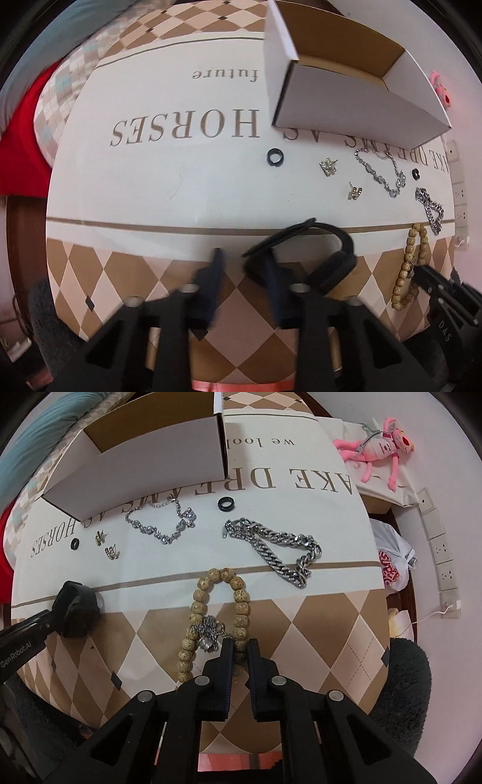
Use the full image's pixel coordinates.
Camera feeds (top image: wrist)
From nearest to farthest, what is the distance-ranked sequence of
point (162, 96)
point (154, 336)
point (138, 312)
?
1. point (138, 312)
2. point (154, 336)
3. point (162, 96)

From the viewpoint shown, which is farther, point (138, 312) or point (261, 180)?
point (261, 180)

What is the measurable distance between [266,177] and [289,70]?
0.258ft

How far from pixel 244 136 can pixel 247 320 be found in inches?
5.71

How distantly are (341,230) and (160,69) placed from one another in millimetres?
242

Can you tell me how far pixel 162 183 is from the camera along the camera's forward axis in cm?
13.5

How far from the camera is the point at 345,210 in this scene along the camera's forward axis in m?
0.14

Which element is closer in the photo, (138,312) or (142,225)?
(138,312)

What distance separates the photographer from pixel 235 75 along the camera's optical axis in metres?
0.15

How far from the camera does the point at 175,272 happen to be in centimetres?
12.7

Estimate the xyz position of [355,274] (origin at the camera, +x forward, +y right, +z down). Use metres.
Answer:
(0.128, 0.096, 0.059)

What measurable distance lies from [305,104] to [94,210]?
0.643ft

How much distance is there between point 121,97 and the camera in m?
0.15

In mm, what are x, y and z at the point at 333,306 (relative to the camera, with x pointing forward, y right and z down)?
(67, 41, 46)

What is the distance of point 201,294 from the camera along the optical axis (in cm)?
7.7

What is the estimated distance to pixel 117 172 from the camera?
136 mm

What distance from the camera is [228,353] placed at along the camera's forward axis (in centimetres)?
11.8
